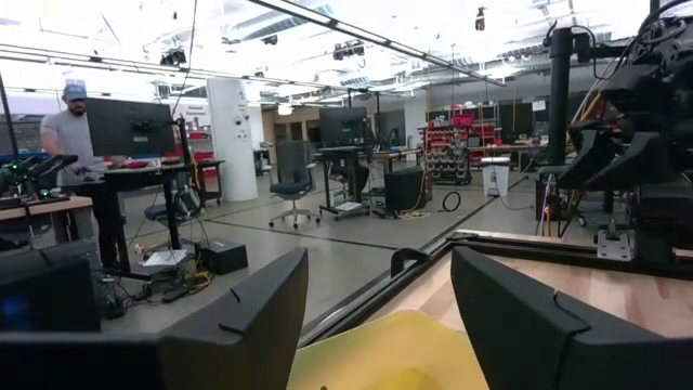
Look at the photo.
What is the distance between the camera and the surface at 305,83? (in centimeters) I'd say 599.3 centimeters.
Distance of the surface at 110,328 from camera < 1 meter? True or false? False
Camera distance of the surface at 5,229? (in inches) 80.1 inches or so.
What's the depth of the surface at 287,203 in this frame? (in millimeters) 6039 millimeters from the camera.
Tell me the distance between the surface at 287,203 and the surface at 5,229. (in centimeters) Around 411.6 centimeters, point to point.
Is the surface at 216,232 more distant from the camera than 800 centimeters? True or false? False
